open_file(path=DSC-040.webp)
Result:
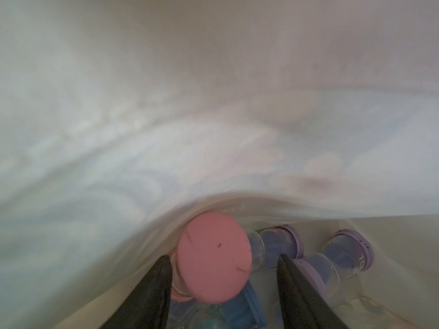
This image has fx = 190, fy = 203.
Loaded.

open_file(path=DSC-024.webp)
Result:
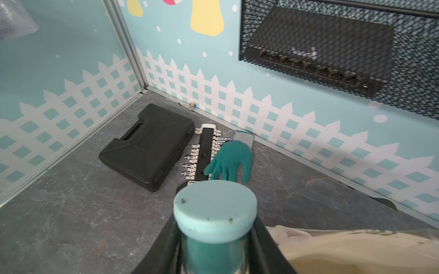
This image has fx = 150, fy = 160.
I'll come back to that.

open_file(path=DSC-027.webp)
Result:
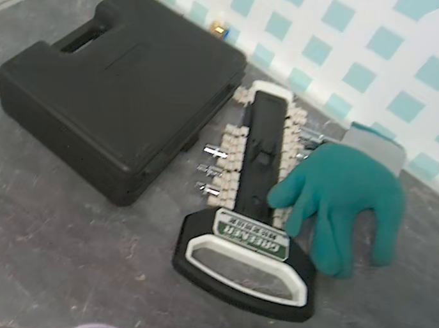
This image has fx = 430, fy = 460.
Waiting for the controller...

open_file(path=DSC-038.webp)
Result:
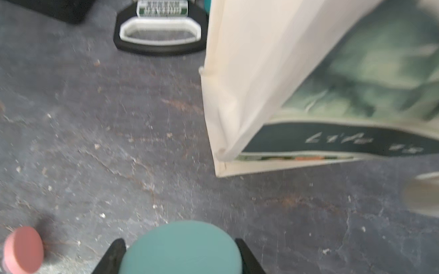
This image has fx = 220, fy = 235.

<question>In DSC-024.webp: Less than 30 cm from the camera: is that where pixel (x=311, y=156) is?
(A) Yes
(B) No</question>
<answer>(B) No</answer>
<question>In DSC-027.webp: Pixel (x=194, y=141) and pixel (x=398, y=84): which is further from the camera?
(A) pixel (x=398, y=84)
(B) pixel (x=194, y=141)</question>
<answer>(A) pixel (x=398, y=84)</answer>
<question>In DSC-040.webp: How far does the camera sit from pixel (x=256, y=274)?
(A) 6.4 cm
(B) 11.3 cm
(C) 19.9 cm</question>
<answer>(C) 19.9 cm</answer>
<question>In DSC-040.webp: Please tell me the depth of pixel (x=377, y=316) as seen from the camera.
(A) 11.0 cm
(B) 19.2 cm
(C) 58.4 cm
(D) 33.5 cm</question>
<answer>(B) 19.2 cm</answer>
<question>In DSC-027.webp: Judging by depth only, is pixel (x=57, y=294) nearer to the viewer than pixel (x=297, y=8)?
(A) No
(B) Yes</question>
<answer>(B) Yes</answer>
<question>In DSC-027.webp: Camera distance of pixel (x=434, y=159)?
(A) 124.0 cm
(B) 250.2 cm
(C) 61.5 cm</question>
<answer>(C) 61.5 cm</answer>
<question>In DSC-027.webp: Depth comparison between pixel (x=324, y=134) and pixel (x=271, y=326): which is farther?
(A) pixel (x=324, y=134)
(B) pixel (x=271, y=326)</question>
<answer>(A) pixel (x=324, y=134)</answer>
